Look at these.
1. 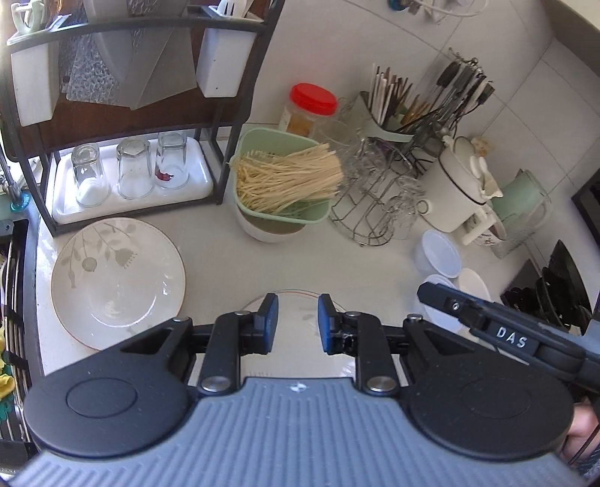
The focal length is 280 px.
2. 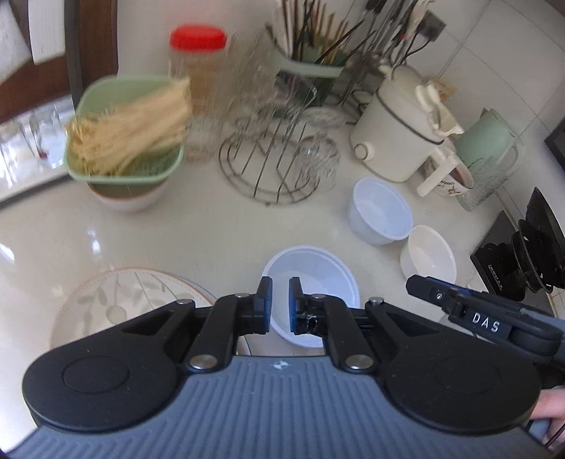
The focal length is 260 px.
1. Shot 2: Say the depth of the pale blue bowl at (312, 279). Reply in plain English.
Looking through the camera, the pale blue bowl at (312, 279) is about 0.326 m away.
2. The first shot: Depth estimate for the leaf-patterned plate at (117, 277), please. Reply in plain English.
The distance from the camera to the leaf-patterned plate at (117, 277) is 0.315 m.
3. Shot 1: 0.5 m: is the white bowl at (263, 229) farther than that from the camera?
nope
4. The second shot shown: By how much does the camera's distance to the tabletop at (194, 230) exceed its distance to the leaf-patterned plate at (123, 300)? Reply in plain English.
The extra depth of the tabletop at (194, 230) over the leaf-patterned plate at (123, 300) is 0.105 m.
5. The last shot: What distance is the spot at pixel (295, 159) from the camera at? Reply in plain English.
The distance from the camera to the spot at pixel (295, 159) is 0.457 m.
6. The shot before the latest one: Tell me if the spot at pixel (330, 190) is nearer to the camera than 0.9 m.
yep
